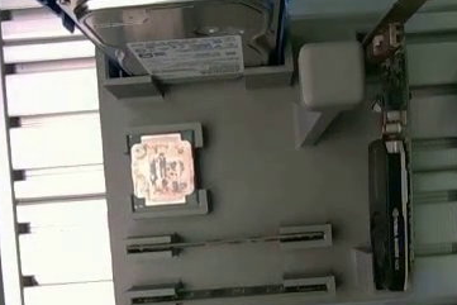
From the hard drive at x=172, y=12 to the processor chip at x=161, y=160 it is 134 mm.
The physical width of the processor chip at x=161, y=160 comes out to 44 mm.
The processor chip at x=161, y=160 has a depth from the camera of 347 mm.
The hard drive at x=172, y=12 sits 229 mm from the camera.
